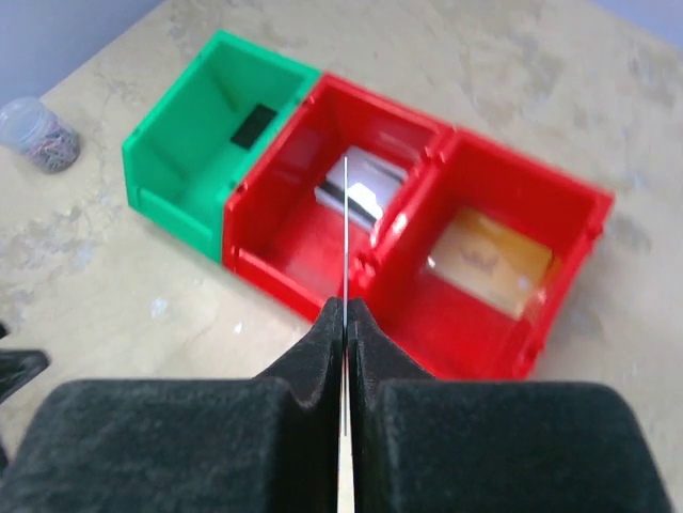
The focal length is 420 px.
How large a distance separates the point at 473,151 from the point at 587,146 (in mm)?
141

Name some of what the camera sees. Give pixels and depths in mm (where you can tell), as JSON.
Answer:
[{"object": "dark card", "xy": [252, 126], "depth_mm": 434}, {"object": "silvery card", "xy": [367, 186], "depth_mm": 385}, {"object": "thin credit card", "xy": [346, 230]}]

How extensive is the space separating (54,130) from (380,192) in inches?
13.91

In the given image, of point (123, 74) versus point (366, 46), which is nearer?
point (366, 46)

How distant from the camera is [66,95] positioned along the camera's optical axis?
50.4 cm

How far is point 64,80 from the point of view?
20.25 inches

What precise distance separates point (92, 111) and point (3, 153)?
117 mm

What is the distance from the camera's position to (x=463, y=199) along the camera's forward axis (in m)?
0.36

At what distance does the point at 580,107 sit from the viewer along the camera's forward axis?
1.268 feet

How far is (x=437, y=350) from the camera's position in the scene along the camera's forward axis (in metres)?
0.33

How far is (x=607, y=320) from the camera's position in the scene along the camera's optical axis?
0.32 m

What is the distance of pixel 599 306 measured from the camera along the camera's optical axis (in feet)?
1.07

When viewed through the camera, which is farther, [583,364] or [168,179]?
[168,179]

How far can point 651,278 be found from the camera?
0.33 metres

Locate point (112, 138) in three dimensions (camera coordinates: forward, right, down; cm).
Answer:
(46.9, -26.7, -14.0)

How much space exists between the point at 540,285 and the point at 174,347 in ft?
1.04

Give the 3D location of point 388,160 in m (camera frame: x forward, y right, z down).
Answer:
(0.384, 0.037, -0.093)
